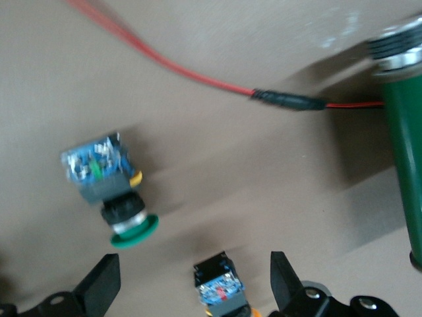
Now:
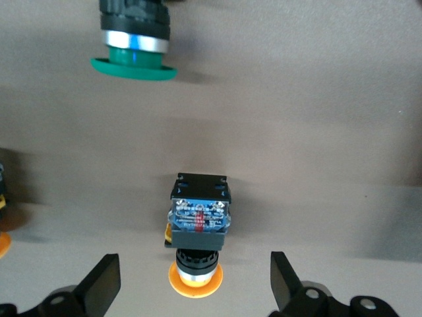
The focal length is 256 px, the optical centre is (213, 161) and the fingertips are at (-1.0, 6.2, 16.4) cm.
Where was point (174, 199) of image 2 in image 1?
[198, 288]
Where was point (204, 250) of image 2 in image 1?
[236, 308]
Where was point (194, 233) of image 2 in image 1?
[223, 302]
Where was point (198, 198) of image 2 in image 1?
[211, 279]
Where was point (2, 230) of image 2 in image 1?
out of view
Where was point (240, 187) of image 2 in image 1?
[237, 252]
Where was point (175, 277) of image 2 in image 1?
out of view
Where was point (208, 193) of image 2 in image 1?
[216, 272]
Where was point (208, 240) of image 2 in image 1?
[234, 301]
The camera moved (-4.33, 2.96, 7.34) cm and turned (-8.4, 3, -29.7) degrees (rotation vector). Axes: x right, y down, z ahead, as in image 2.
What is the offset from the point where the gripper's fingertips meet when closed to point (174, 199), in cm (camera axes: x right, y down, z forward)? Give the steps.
Match in image 1: (198, 288)
Lens distortion: small
With the camera's turn undone = (198, 288) rotated by (8.4, -3, 29.7) degrees = (137, 221)
Shift in x = 137 - 174 = -37 px
Pixels from centre = 137 - 213 = -76 px
Depth = (focal length * move right - pixels from centre * move ahead) / shift = (256 * (-4.33) - (-76) * 7.34) / (-37) = (-1108.48 - (-557.84)) / (-37) = -550.64 / (-37) = 14.9 cm
Right of the camera = (x - centre x) * depth / focal length = (174 - 213) * 14.9 / 256 = -2.3 cm
Down from the camera = (y - centre y) * depth / focal length = (199 - 161) * 14.9 / 256 = 2.2 cm
From the fingertips = (right, down, depth) - fingertips = (-2.3, 2.2, 14.9) - (-1.0, 6.2, 16.4) = (-1.3, -4.0, -1.5) cm
If I closed now, would that point be between the fingertips? no
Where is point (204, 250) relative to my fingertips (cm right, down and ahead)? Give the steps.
Match in image 1: (236, 308)
Lens distortion: small
With the camera's turn undone = (236, 308) rotated by (8.4, -3, 29.7) degrees = (160, 253)
Shift in x = 160 - 204 = -44 px
Pixels from centre = 160 - 213 = -53 px
Depth = (focal length * move right - pixels from centre * move ahead) / shift = (256 * (-4.33) - (-53) * 7.34) / (-44) = (-1108.48 - (-389.02)) / (-44) = -719.46 / (-44) = 16.4 cm
Right of the camera = (x - centre x) * depth / focal length = (204 - 213) * 16.4 / 256 = -0.6 cm
Down from the camera = (y - centre y) * depth / focal length = (250 - 161) * 16.4 / 256 = 5.7 cm
From the fingertips = (right, down, depth) - fingertips = (-0.6, 5.7, 16.4) - (-1.0, 6.2, 16.4) = (0.4, -0.5, 0.0) cm
If I closed now, would that point be between the fingertips? yes
